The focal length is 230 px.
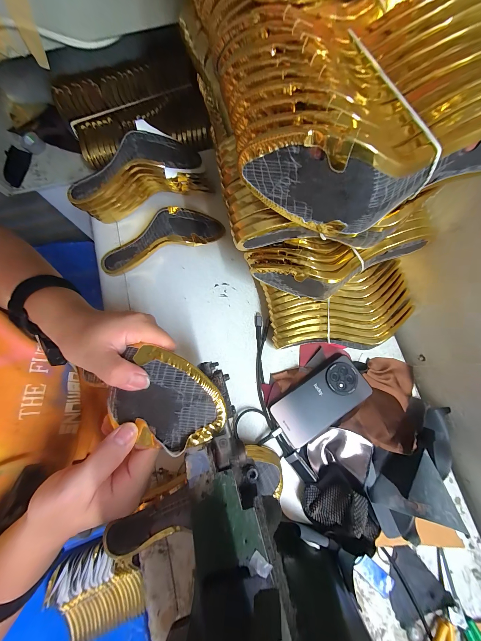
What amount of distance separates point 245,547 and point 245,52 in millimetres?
419

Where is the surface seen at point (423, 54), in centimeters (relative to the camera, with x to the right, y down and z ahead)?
(15.0, -21.8, 18.5)

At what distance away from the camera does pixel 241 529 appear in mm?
197

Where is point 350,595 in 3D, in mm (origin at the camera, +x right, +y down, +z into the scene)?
(133, 333, 273)

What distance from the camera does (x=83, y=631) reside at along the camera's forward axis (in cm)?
62.8

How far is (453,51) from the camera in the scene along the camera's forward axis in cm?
17.9

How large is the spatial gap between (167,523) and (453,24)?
57.6cm

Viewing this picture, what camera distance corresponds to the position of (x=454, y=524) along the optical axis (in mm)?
291

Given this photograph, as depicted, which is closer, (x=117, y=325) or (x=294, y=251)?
(x=117, y=325)

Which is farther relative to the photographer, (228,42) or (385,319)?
(385,319)

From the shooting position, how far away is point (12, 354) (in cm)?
27.8

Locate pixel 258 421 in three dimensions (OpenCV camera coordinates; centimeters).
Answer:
(3.2, 17.5, 39.3)

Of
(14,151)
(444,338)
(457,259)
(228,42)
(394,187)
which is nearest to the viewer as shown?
(394,187)

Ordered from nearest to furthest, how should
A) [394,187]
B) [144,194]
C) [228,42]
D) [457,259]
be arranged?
[394,187]
[228,42]
[457,259]
[144,194]

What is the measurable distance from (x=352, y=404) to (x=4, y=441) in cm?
47.6

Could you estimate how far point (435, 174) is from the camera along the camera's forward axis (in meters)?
0.19

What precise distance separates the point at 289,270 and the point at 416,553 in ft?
1.55

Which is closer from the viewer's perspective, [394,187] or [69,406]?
[394,187]

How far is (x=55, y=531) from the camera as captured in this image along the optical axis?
182mm

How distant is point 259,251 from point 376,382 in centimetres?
29.9

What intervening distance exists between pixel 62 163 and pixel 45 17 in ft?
1.02

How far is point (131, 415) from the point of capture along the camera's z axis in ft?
0.69

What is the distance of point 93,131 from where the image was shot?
50.9 cm
